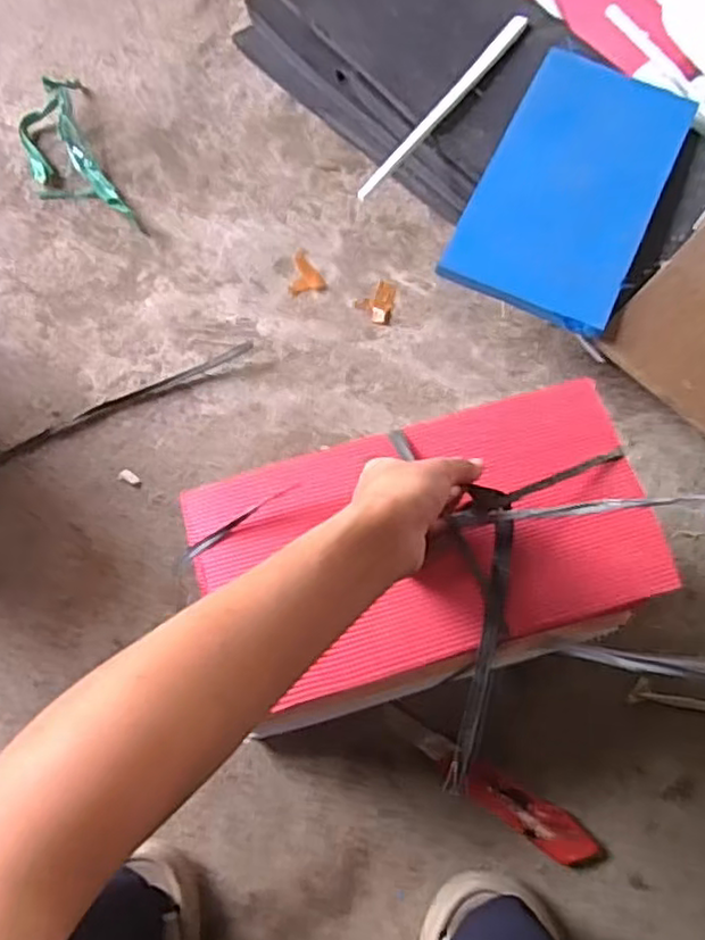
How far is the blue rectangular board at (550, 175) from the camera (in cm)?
65.7
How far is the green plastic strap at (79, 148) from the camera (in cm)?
71.3
